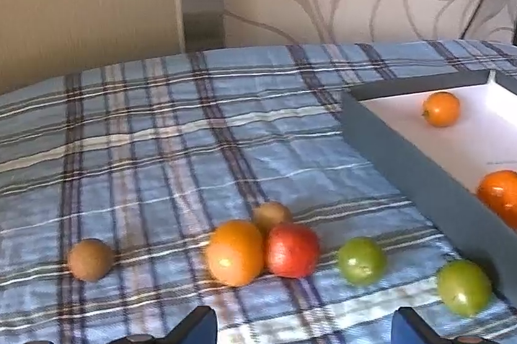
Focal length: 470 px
If the two objects switched spots, which would shift left in the camera's view, the lime seen at <462, 283> or the orange seen at <235, 252>? Format: JSON
=> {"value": "the lime"}
In which direction, left or right, would the lime seen at <462, 283> travel across the frame if it were taken away from the middle? Format: JSON
=> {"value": "right"}
